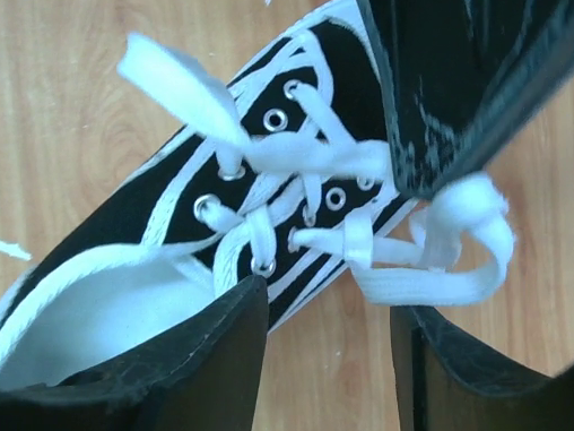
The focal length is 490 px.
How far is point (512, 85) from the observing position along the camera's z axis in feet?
0.261

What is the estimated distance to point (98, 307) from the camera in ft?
0.628

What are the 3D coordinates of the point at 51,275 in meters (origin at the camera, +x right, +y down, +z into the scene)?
(-0.069, 0.018, 0.151)

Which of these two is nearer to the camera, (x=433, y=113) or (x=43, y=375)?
(x=433, y=113)

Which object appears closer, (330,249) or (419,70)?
(419,70)

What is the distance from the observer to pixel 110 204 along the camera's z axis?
0.165 meters

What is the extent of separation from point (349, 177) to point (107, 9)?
0.132 metres

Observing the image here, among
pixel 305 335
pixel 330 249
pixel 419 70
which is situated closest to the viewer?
pixel 419 70

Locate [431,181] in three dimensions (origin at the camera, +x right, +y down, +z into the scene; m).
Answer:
(0.031, -0.007, 0.103)

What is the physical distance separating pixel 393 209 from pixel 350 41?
0.233ft

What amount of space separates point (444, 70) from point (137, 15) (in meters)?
0.178

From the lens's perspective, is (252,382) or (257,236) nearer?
(252,382)

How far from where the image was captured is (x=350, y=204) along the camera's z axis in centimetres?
19.1

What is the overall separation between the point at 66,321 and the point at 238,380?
107 mm

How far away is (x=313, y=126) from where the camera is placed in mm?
181

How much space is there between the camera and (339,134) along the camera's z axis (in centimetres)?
18.4

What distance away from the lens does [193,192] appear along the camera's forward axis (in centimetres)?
15.7

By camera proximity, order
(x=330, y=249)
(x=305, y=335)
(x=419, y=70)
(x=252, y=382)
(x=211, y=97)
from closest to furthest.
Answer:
(x=419, y=70)
(x=252, y=382)
(x=211, y=97)
(x=330, y=249)
(x=305, y=335)

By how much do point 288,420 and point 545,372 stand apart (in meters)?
0.146

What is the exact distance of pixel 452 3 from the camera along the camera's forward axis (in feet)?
0.278

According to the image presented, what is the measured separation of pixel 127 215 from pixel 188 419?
94 mm

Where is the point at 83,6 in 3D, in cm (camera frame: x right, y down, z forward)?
(-8.8, -9.1, 22.5)

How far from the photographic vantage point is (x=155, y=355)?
9.3 centimetres
